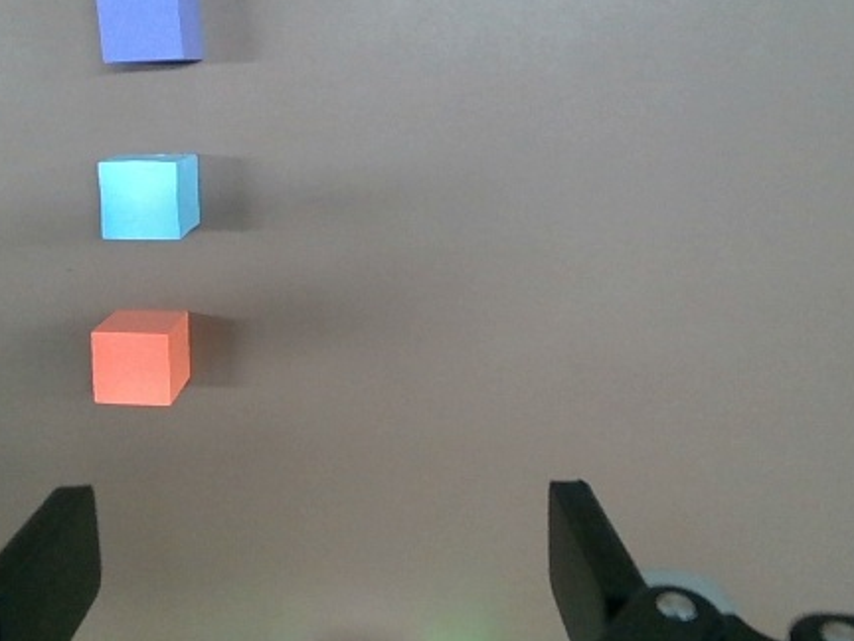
### How wide is the orange block at (x=139, y=343), for grasping purposes? Roughly is fine.
roughly 0.07 meters

### Tell me the distance between the orange block at (x=139, y=343) and the blue block at (x=147, y=14). Roughly is fine.
I get 0.25 meters.

### Where along the depth axis is the orange block at (x=139, y=343), counting from the camera? Roughly is fine.
I'd say 0.59 meters.

